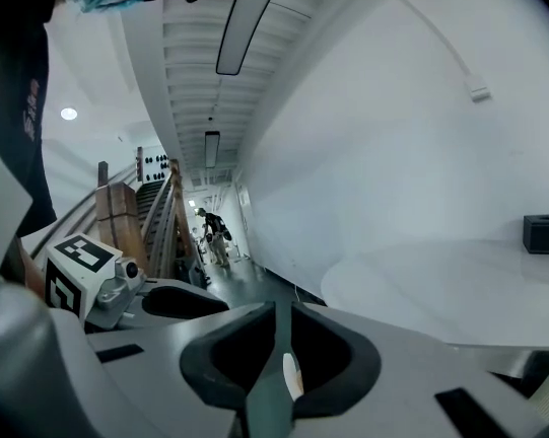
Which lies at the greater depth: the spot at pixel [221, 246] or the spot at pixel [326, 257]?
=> the spot at pixel [221, 246]
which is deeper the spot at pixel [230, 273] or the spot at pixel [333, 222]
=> the spot at pixel [230, 273]
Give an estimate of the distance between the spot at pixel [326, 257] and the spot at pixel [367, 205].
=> 0.58 meters
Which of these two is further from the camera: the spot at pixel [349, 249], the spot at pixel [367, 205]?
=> the spot at pixel [349, 249]
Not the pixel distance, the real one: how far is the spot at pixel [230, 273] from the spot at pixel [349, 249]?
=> 2.78 meters
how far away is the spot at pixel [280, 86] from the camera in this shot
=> 1.30 meters
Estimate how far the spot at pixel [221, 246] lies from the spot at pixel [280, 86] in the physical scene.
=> 3.53 meters
